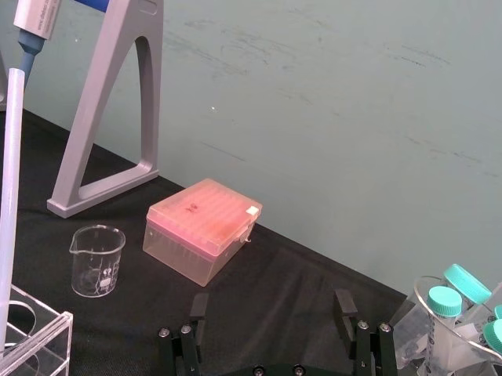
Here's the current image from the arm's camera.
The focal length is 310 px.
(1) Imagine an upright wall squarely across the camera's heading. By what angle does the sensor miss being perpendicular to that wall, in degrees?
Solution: 65°.
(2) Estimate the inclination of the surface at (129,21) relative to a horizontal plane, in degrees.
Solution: 89°.
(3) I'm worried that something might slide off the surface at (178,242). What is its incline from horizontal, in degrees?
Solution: 89°.
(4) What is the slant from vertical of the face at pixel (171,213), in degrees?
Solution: 86°.
